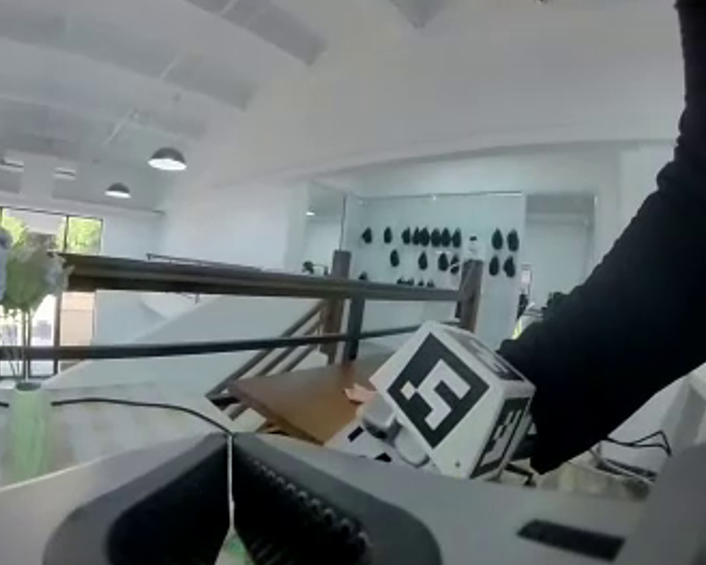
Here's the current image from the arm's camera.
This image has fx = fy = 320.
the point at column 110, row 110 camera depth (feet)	11.5
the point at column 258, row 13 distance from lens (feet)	8.7
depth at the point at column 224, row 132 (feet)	14.8
